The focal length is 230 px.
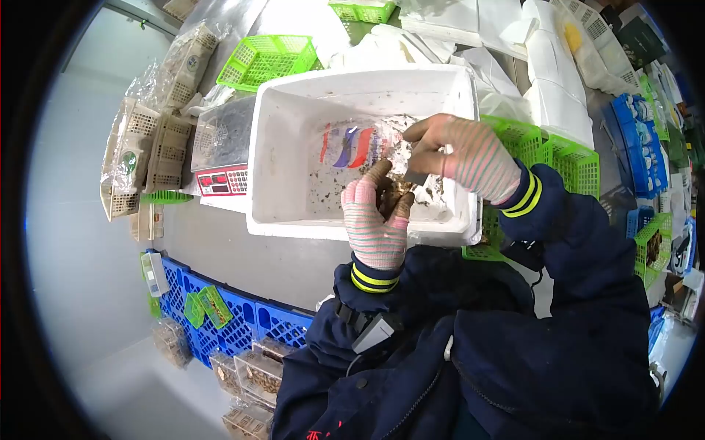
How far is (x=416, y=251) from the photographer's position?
0.55 meters

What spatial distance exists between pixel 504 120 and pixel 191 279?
7.349 ft

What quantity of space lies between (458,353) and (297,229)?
32.2 cm

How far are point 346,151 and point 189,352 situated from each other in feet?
8.77

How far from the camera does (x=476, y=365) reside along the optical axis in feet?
0.52

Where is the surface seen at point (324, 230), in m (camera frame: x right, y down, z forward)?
(-0.079, 0.018, 0.398)

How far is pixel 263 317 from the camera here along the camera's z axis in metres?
1.37

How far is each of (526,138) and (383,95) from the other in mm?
404

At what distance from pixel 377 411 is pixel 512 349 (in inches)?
5.38

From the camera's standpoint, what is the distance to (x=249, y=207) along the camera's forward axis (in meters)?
0.39

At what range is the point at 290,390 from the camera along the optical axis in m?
0.24

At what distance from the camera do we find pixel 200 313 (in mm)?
1412

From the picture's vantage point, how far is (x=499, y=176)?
0.19 meters

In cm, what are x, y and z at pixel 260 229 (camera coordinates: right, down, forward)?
(-20.3, 1.8, 38.9)

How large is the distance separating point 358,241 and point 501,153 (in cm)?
18.2

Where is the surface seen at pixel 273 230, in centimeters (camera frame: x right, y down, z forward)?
(-17.4, 1.8, 38.6)

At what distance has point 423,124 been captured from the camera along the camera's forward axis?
236mm

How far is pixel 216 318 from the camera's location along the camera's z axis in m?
1.38
